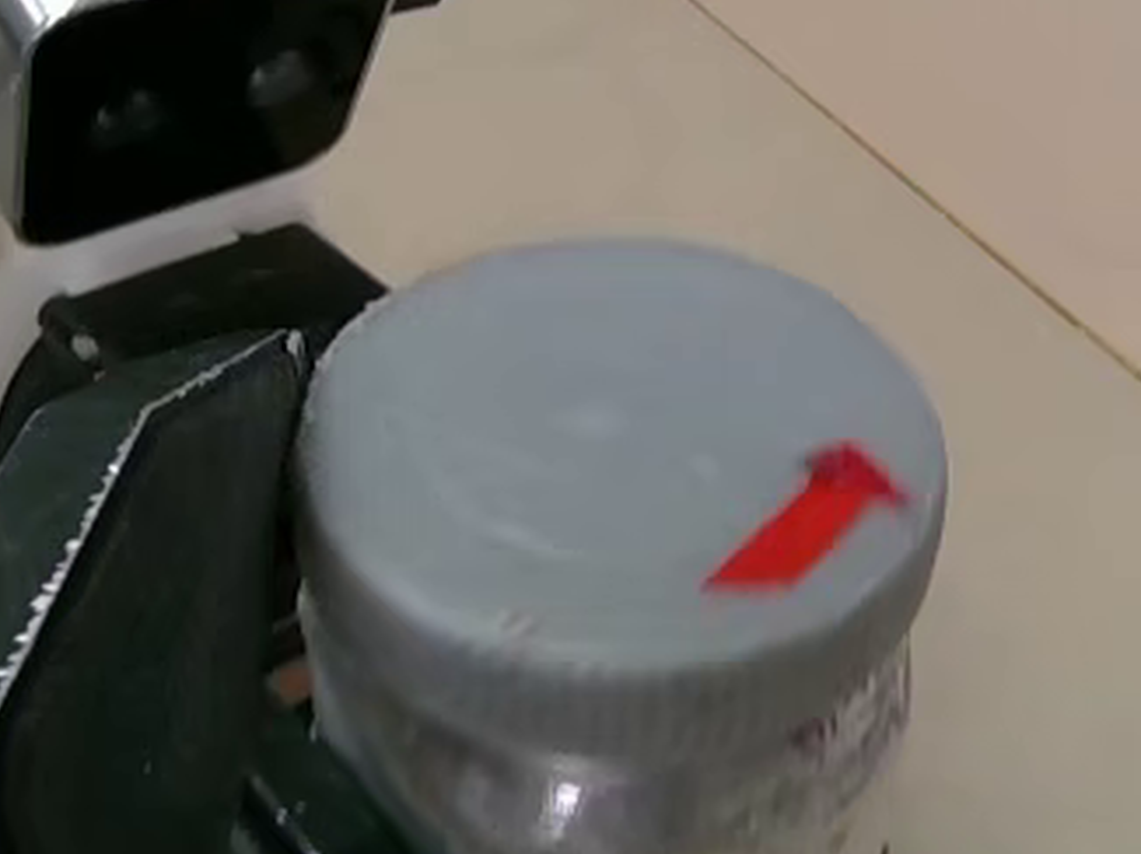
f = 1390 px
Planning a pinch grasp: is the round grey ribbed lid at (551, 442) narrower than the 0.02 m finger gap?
no
